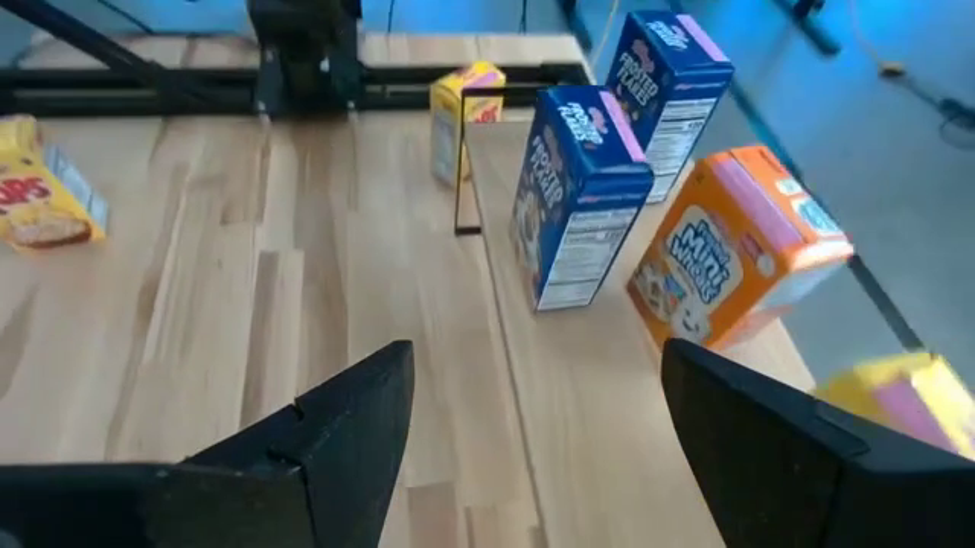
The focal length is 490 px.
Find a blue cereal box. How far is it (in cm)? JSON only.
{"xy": [587, 177], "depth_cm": 22.8}
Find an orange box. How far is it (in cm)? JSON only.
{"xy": [750, 244], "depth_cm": 23.0}
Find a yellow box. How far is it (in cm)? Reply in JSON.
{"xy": [52, 207], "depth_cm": 44.5}
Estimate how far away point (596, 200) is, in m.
0.238
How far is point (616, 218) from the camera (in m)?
0.254
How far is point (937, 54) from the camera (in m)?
2.649
